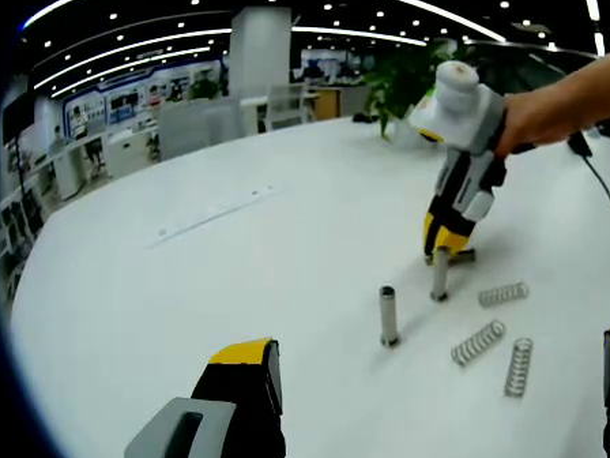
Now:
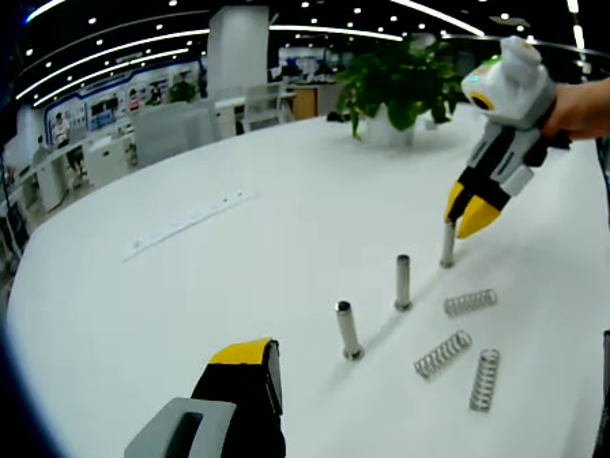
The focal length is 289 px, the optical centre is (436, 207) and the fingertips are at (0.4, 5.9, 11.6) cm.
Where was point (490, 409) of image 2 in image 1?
[524, 395]
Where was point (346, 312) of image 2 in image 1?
[389, 297]
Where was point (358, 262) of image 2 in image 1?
[382, 257]
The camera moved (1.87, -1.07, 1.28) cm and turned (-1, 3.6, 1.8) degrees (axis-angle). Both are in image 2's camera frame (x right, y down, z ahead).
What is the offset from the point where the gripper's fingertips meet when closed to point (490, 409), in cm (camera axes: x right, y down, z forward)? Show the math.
Same point in image 1: (524, 395)
Lens distortion: too large to triangulate
Depth: about 17.5 cm
Right of the camera: about 4.0 cm
Down from the camera: about 15.1 cm
Offset = (right, down, depth) - fingertips = (4.0, 15.1, 17.5) - (0.4, 5.9, 11.6) = (3.6, 9.2, 5.9) cm
Between the fingers? no
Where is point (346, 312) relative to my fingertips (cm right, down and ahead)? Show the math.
Same point in image 1: (389, 297)
Lens distortion: too large to triangulate
Depth: about 18.3 cm
Right of the camera: about -6.2 cm
Down from the camera: about 7.2 cm
Offset = (right, down, depth) - fingertips = (-6.2, 7.2, 18.3) - (0.4, 5.9, 11.6) = (-6.6, 1.3, 6.7) cm
Between the fingers? no
